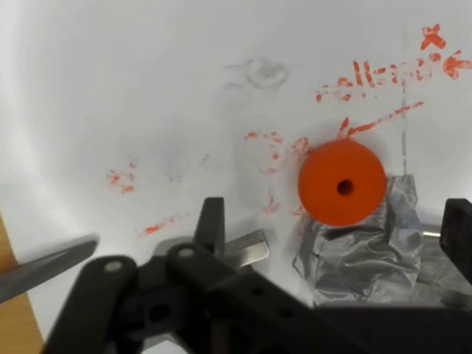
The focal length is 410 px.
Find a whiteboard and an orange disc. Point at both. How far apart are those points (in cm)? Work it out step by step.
Whiteboard: at (160, 70), depth: about 16.5 cm
Orange disc: at (341, 176), depth: about 17.1 cm
Offset in the image plane: about 8.6 cm
Depth offset = 17.1 - 16.5 = 0.6 cm
Straight-line distance = sqrt(offset in the image plane^2 + depth offset^2) = sqrt(8.6^2 + 0.6^2) = 8.6 cm
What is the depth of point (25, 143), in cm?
17.3
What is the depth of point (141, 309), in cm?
11.0
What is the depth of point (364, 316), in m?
0.093
